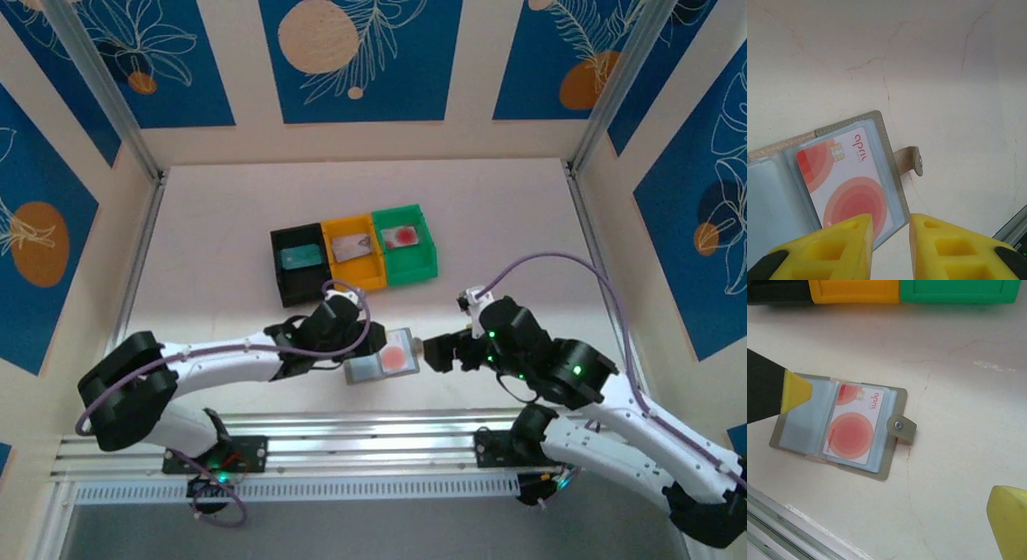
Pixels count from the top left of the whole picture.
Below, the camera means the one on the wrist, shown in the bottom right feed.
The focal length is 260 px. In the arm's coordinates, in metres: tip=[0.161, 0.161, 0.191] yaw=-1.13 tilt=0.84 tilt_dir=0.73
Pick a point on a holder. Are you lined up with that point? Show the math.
Holder: pixel (794, 427)
Where the gripper would land, going straight down: (914, 496)
Error right in the picture ~ -0.141 m
Error up in the picture ~ 0.080 m
Picture right, in the arm's axes = (cos(yaw), sin(yaw)) = (cos(-1.13), sin(-1.13)) = (0.427, -0.904)
Picture up, in the arm's axes = (-sin(yaw), cos(yaw)) = (0.904, 0.427)
Move = error right * picture right + error up * picture up = -0.141 * (0.427, -0.904) + 0.080 * (0.904, 0.427) = (0.012, 0.162) m
Target = tip + move = (0.161, 0.161) + (0.012, 0.162) = (0.173, 0.323) m
Distance to move = sqrt(0.012**2 + 0.162**2) = 0.162 m
Lined up (within 0.02 m)? 0.162 >= 0.02, so no
